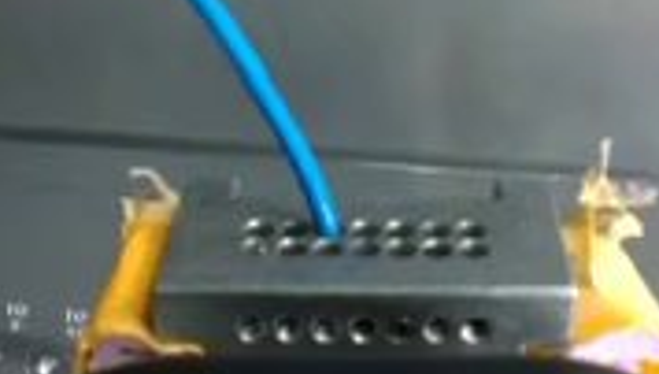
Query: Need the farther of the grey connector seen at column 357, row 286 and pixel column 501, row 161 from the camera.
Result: pixel column 501, row 161
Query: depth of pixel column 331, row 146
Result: 28.5 cm
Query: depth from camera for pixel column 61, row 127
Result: 31.3 cm
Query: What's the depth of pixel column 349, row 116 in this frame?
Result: 28.2 cm
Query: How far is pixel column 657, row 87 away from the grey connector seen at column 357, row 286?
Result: 16.3 cm
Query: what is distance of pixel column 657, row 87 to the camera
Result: 25.4 cm
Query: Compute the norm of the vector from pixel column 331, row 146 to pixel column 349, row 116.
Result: 0.9 cm
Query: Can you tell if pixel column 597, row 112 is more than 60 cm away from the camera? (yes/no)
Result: no
